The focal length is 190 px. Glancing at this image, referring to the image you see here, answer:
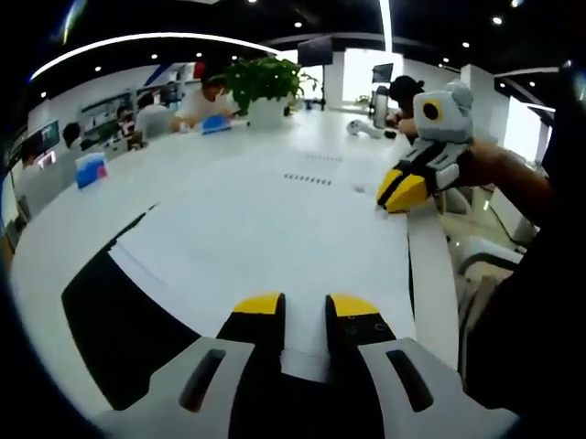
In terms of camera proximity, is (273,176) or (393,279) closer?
(393,279)

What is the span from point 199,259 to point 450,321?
21.0 centimetres

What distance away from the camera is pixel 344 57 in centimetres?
384.1

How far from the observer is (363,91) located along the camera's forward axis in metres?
4.113

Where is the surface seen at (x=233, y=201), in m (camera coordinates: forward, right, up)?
(0.222, -0.082, 0.015)

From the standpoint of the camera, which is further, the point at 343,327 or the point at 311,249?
the point at 311,249

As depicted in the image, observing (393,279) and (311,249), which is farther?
(311,249)

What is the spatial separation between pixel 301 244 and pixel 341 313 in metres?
0.087

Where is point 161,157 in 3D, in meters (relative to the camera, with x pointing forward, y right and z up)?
(0.439, -0.409, 0.165)

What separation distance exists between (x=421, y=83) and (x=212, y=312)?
1.231m

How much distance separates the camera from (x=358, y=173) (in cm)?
29.3

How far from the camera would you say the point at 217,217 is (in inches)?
7.78

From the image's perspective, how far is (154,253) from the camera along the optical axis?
145 millimetres

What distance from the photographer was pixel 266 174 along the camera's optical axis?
28.5 centimetres

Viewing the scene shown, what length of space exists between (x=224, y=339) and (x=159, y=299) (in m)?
0.094

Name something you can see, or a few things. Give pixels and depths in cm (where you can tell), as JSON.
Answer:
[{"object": "white table", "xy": [183, 165], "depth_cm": 35.8}, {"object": "chair", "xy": [487, 258]}, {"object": "black backing", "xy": [119, 320]}, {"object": "potted plant", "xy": [265, 87], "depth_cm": 56.6}]

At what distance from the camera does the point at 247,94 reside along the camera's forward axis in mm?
572

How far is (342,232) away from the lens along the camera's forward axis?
0.180 m
